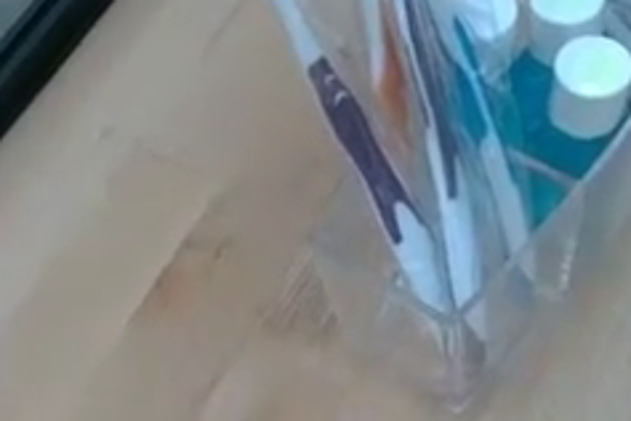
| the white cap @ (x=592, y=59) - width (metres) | 0.019 |
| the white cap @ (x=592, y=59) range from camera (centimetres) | 24.6 |
